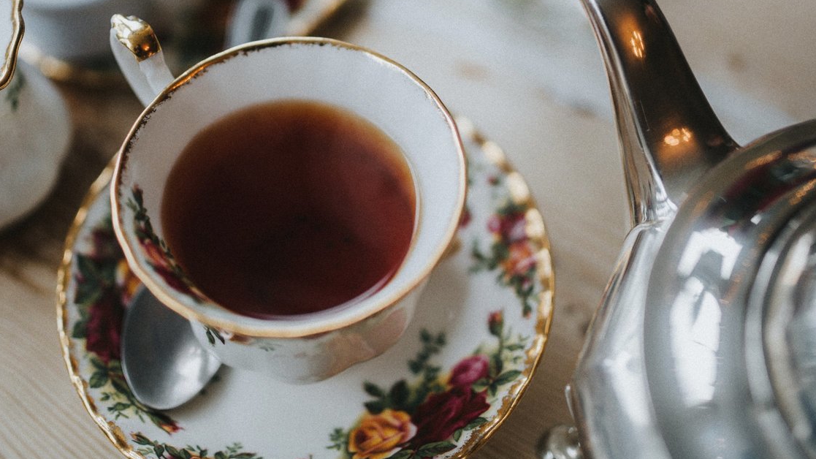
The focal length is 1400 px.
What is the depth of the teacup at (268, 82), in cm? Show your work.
Edge pixels: (286, 37), (286, 381)
Actual size ≈ 10.3 cm
Size in pixels = 381 - 37 = 344 px
Depth = focal length × actual size / size in pixels = 1400 × 10.3 / 344 = 41.9 cm
